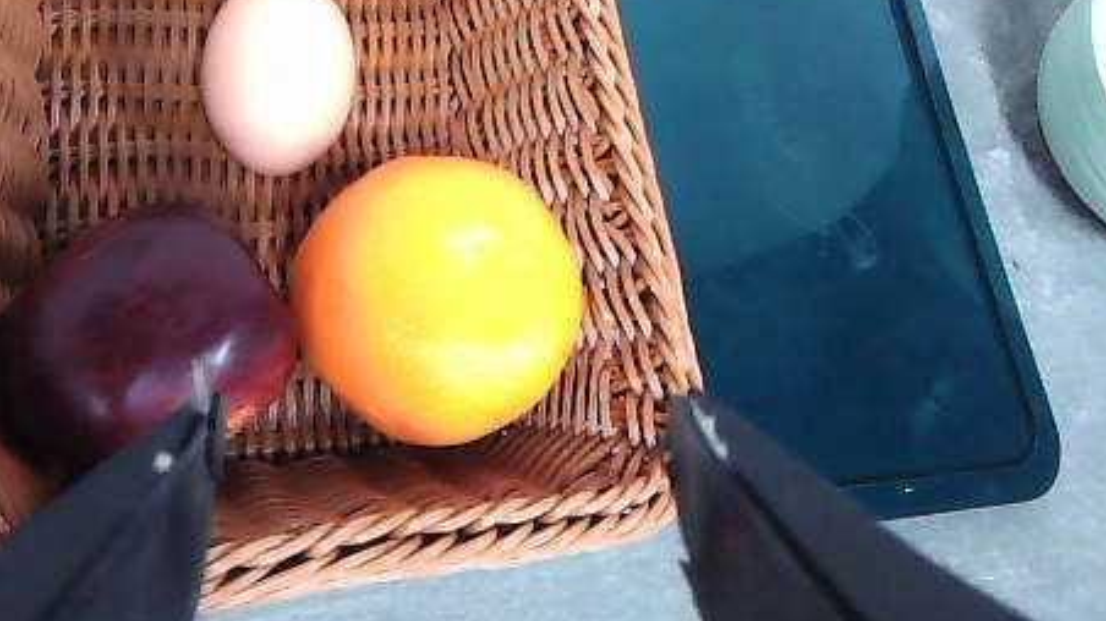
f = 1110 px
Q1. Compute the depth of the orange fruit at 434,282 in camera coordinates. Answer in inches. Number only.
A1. 10.9

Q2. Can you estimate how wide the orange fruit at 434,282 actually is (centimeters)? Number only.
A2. 7.3

